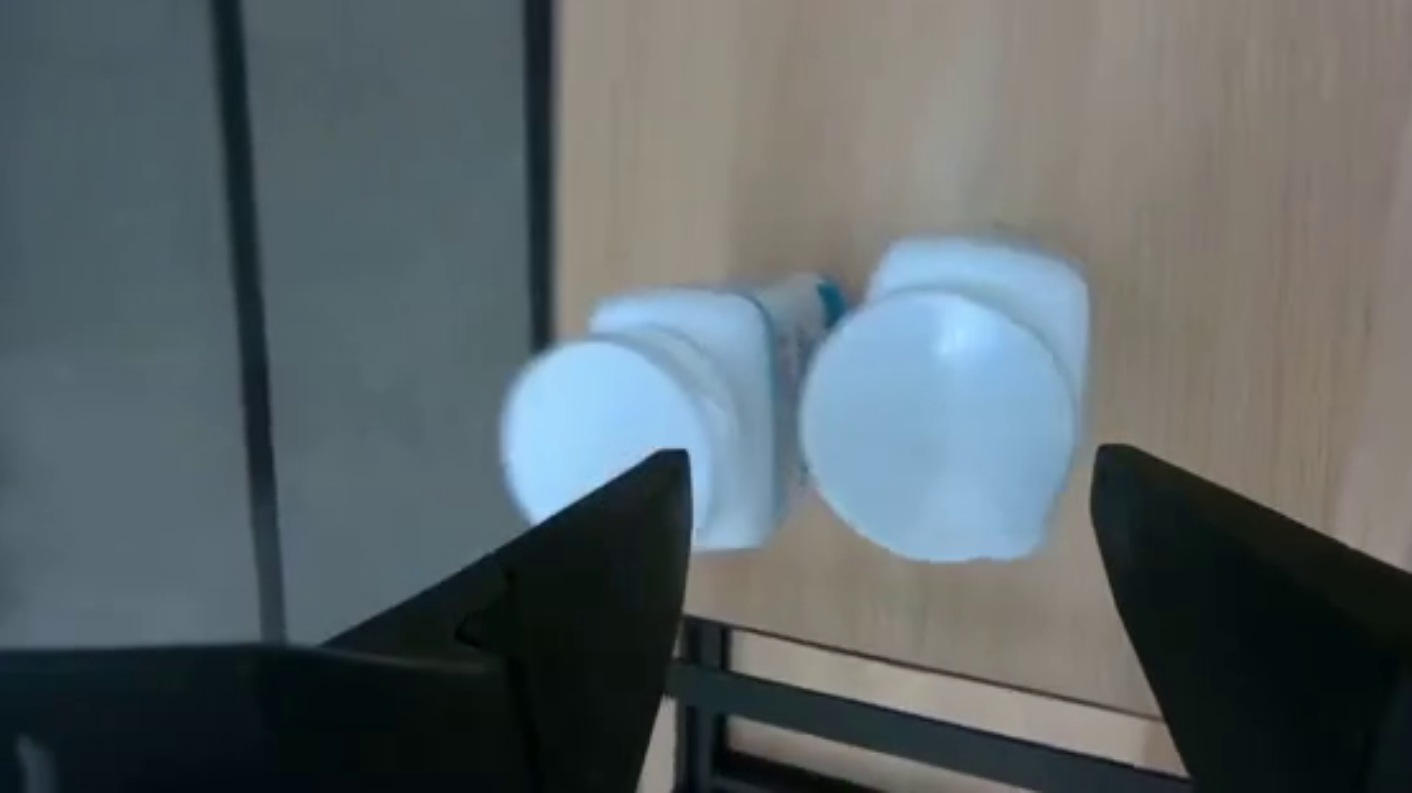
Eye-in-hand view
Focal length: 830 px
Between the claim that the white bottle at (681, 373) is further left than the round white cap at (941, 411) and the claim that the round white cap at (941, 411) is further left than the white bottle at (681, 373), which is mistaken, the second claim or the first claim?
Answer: the second claim
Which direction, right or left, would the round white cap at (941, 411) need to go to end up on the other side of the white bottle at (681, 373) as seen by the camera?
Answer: left
